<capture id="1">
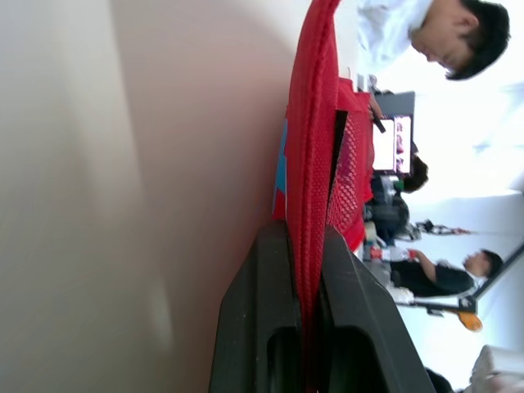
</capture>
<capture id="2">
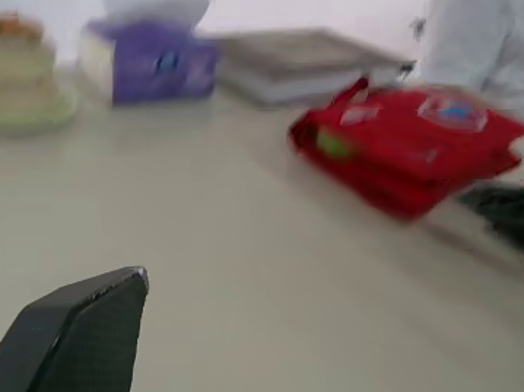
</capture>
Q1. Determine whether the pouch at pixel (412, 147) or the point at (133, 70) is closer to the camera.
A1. pouch at pixel (412, 147)

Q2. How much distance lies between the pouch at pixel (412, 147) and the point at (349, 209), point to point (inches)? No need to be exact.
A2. 3

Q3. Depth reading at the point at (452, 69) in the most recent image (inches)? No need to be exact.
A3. 40

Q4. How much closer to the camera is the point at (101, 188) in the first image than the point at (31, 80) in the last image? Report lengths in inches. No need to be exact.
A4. 17

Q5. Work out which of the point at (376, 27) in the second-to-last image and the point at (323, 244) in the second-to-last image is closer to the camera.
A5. point at (323, 244) in the second-to-last image

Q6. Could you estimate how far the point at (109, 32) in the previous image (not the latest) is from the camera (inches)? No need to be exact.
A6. 3

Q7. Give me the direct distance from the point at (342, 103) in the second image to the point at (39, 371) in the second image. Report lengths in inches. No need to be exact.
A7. 20

